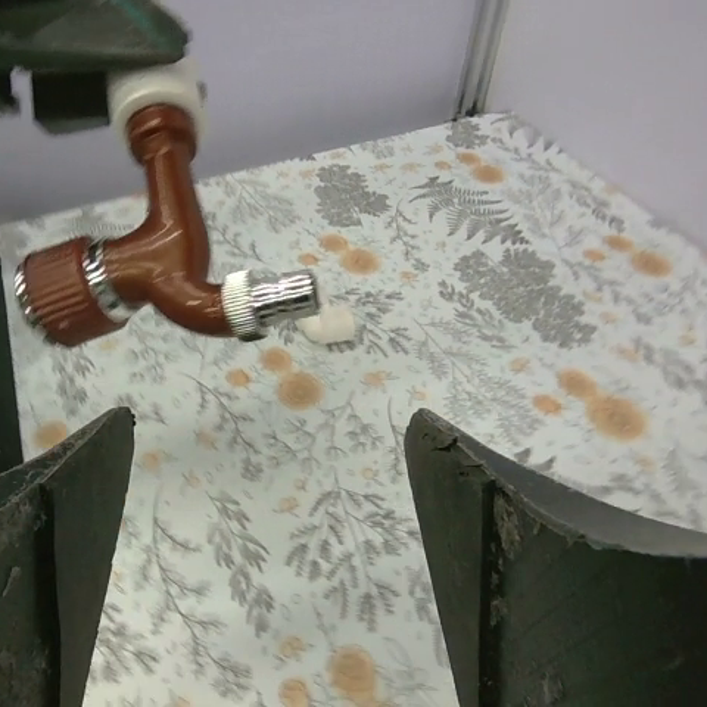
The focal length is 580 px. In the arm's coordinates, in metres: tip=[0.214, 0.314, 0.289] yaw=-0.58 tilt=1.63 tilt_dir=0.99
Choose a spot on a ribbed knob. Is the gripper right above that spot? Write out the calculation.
Ribbed knob: at (58, 301)
Spot straight below the gripper: (279, 688)
Gap right in the image ≈ -0.072 m
Gap up in the image ≈ 0.059 m
Image right, in the arm's axes = (cos(yaw), sin(yaw)) = (cos(-0.58), sin(-0.58)) = (0.836, -0.548)
Image up, in the arm's axes = (-sin(yaw), cos(yaw)) = (0.548, 0.836)
Move = gap right × image right + gap up × image up = -0.072 × (0.836, -0.548) + 0.059 × (0.548, 0.836) = (-0.028, 0.089) m
Goal = tip + move = (0.214, 0.314) + (-0.028, 0.089) = (0.186, 0.403) m
Distance to move = √((-0.028)² + 0.089²) = 0.093 m
Lined up (within 0.02 m)? 0.093 ≥ 0.02, so no
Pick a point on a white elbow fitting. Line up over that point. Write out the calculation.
White elbow fitting: at (171, 84)
Spot straight below the gripper: (279, 688)
Gap right in the image ≈ -0.034 m
Gap up in the image ≈ 0.129 m
Image right, in the arm's axes = (cos(yaw), sin(yaw)) = (cos(-0.58), sin(-0.58)) = (0.836, -0.548)
Image up, in the arm's axes = (-sin(yaw), cos(yaw)) = (0.548, 0.836)
Move = gap right × image right + gap up × image up = -0.034 × (0.836, -0.548) + 0.129 × (0.548, 0.836) = (0.042, 0.126) m
Goal = tip + move = (0.214, 0.314) + (0.042, 0.126) = (0.256, 0.440) m
Distance to move = √(0.042² + 0.126²) = 0.133 m
Lined up already (within 0.02 m)? 0.133 ≥ 0.02, so no
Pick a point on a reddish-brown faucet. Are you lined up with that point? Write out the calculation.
Reddish-brown faucet: at (83, 286)
Spot straight below the gripper: (279, 688)
Gap right in the image ≈ -0.063 m
Gap up in the image ≈ 0.063 m
Image right, in the arm's axes = (cos(yaw), sin(yaw)) = (cos(-0.58), sin(-0.58)) = (0.836, -0.548)
Image up, in the arm's axes = (-sin(yaw), cos(yaw)) = (0.548, 0.836)
Move = gap right × image right + gap up × image up = -0.063 × (0.836, -0.548) + 0.063 × (0.548, 0.836) = (-0.018, 0.087) m
Goal = tip + move = (0.214, 0.314) + (-0.018, 0.087) = (0.196, 0.401) m
Distance to move = √((-0.018)² + 0.087²) = 0.089 m
Lined up (within 0.02 m)? 0.089 ≥ 0.02, so no
